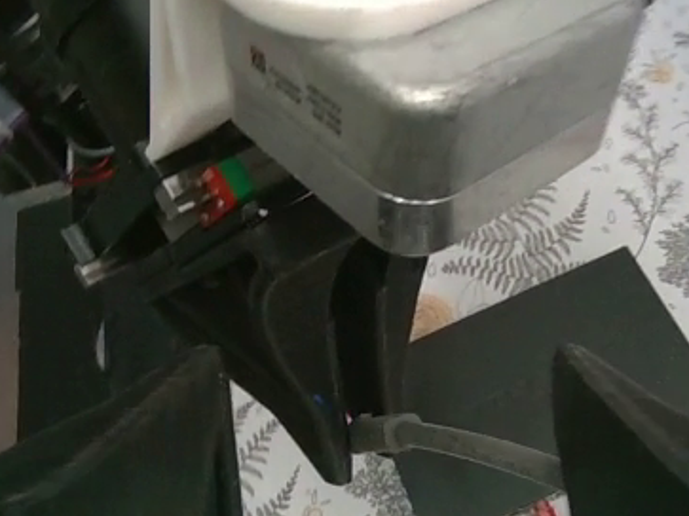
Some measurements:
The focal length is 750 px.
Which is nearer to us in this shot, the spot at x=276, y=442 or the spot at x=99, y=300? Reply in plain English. Closer: the spot at x=276, y=442
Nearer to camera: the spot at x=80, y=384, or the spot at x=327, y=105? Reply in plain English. the spot at x=327, y=105
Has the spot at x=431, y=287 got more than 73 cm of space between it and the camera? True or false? False
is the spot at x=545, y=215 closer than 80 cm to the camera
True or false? True
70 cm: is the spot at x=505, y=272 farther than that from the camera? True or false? False
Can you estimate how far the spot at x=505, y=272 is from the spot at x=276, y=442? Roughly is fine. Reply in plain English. 16 cm
